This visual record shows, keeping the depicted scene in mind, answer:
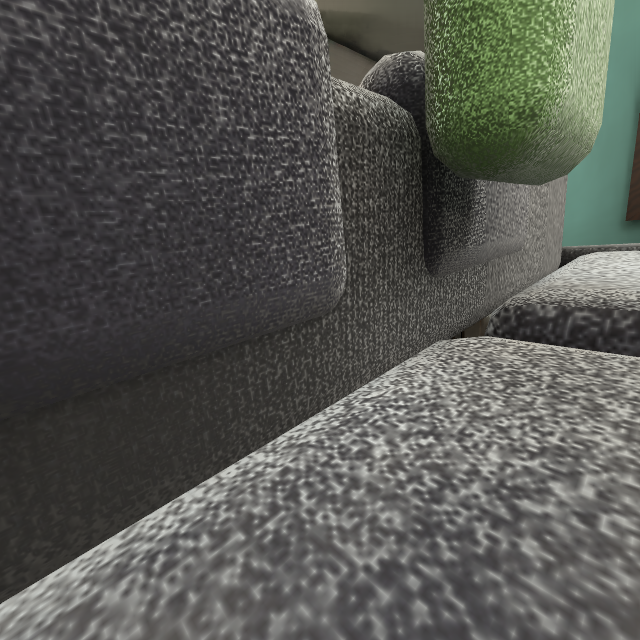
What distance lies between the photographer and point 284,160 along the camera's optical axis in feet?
0.936

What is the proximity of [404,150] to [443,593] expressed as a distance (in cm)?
47.1

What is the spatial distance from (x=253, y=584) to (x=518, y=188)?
879 millimetres

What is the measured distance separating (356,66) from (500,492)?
939mm

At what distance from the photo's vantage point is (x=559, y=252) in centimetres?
115.8

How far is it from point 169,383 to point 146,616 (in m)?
0.182

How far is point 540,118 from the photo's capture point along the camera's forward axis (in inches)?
11.06

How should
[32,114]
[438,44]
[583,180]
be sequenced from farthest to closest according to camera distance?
[583,180], [438,44], [32,114]

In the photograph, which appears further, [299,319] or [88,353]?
[299,319]

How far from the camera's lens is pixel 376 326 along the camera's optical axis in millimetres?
435

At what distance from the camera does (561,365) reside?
0.207 metres

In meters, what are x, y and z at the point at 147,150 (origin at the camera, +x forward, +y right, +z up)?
(0.211, -0.115, 0.113)

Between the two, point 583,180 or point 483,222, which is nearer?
point 483,222

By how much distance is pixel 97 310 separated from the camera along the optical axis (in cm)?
20.2

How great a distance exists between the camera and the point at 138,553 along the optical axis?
0.359ft

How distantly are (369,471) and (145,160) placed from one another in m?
0.232

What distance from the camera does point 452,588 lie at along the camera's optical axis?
8.7cm

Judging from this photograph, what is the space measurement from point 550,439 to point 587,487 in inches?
1.10

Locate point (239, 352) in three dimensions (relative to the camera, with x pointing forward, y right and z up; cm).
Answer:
(29.3, -7.4, -3.0)

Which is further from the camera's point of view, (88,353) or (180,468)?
(180,468)

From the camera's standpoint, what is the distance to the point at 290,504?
0.120 metres

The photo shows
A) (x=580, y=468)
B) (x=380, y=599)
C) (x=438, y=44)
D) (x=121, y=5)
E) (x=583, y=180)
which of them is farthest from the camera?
(x=583, y=180)

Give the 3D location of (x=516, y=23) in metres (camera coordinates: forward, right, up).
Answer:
(0.258, 0.160, 0.242)
